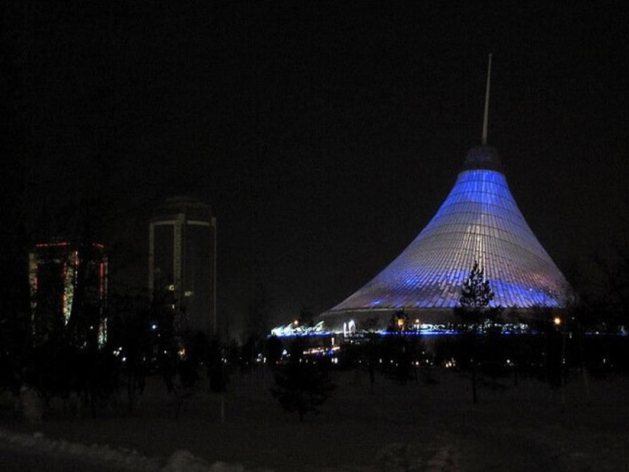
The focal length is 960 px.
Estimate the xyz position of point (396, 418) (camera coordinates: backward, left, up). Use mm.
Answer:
(-22244, -1892, -4215)

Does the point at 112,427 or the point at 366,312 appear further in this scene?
the point at 366,312

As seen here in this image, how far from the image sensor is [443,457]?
1332 cm

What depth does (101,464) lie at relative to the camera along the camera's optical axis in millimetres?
11281

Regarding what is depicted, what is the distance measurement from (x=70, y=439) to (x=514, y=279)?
5501 cm

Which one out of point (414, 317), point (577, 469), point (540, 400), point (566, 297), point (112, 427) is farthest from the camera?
point (414, 317)

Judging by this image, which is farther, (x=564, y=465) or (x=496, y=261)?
(x=496, y=261)

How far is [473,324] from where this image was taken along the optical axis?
98.8 feet

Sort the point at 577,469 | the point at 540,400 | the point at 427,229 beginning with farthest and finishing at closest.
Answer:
the point at 427,229
the point at 540,400
the point at 577,469

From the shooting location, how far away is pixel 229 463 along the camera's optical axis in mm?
11787

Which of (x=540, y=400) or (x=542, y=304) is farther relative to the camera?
(x=542, y=304)

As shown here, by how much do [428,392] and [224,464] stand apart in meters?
24.4

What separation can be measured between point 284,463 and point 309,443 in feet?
9.73

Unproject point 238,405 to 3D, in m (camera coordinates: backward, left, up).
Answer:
(-27.58, 2.17, -4.84)

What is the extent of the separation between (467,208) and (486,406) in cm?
5180

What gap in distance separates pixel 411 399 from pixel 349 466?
62.7ft

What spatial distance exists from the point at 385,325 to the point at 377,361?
13.5 meters

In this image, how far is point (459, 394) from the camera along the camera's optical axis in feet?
109

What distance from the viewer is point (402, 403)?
93.6 ft

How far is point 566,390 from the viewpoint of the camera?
110 ft

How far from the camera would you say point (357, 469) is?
11690 millimetres

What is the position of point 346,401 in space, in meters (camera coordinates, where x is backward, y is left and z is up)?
(-29.74, -0.98, -5.10)

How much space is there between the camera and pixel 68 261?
2155 cm
